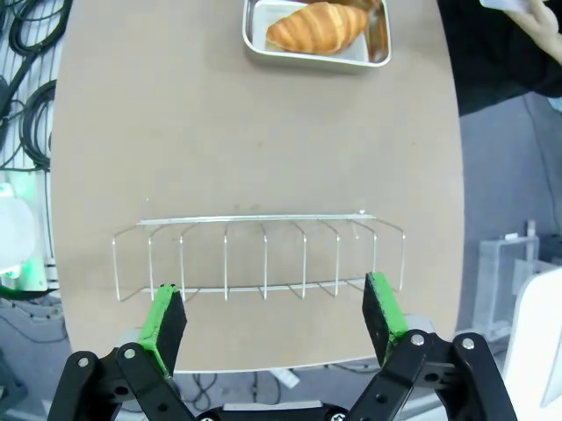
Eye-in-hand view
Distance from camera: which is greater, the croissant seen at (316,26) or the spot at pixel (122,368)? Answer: The croissant seen at (316,26)
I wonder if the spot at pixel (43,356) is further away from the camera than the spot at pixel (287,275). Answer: Yes
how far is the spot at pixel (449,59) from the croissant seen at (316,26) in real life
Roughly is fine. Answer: 24 cm
